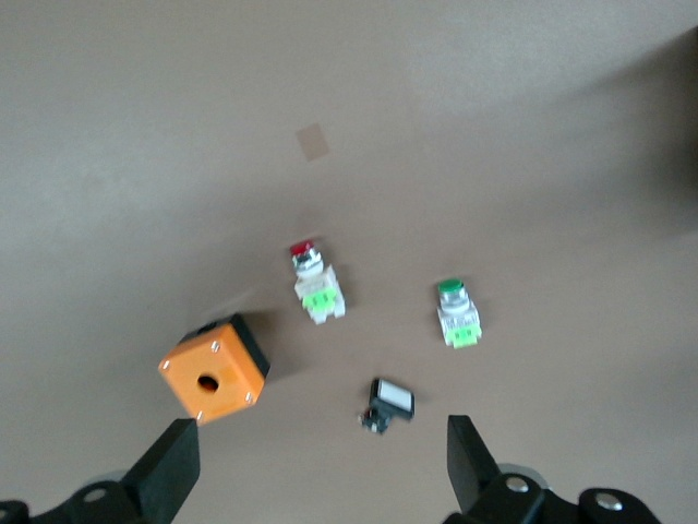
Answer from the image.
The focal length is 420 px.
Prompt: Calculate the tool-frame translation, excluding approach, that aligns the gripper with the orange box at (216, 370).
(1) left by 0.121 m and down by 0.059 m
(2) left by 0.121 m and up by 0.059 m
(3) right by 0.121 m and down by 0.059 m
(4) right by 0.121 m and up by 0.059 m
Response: (1)

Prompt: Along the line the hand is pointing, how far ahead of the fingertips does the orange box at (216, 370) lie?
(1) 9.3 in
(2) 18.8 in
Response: (1)

